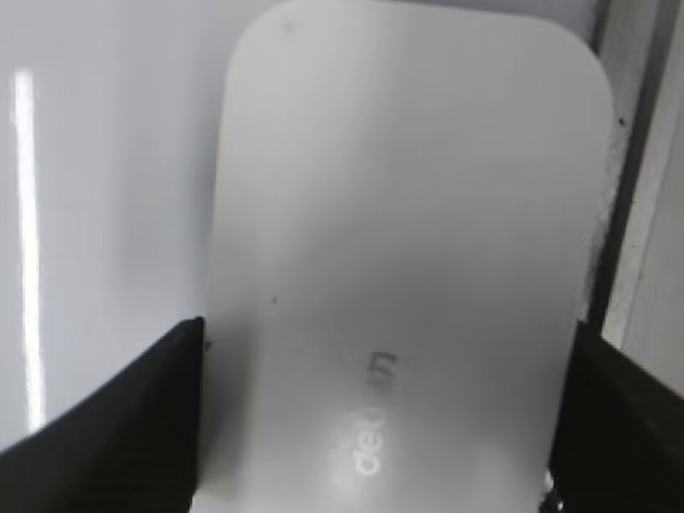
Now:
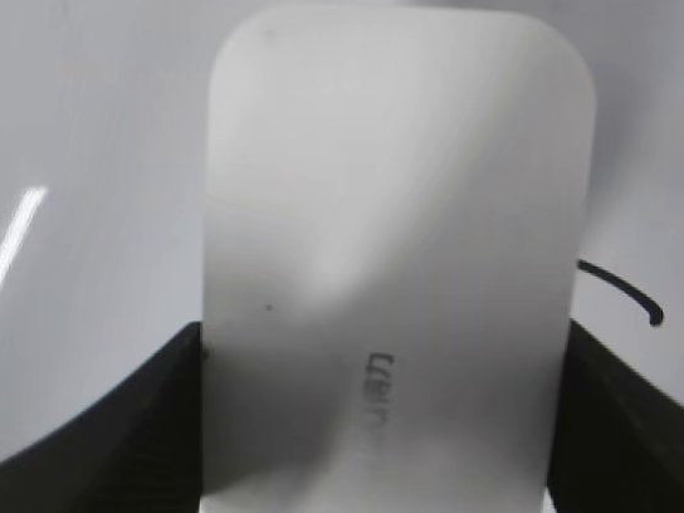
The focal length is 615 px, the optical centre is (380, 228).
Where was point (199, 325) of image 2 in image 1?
on the gripper
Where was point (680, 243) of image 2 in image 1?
out of view
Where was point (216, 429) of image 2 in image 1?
on the gripper
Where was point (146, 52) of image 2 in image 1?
out of view
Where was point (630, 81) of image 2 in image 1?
out of view
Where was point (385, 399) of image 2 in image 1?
moved
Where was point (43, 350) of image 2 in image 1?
out of view
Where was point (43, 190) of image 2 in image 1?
out of view
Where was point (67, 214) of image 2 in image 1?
out of view
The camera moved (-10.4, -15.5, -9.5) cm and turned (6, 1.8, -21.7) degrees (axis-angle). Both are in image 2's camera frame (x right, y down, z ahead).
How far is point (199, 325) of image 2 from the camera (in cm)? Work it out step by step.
Match in image 1: it moves with the camera, so can't triangulate
Depth by eye ≈ 11.2 cm
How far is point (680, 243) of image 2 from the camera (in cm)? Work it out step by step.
Match in image 1: out of view, so can't triangulate
Depth by eye ≈ 21.2 cm
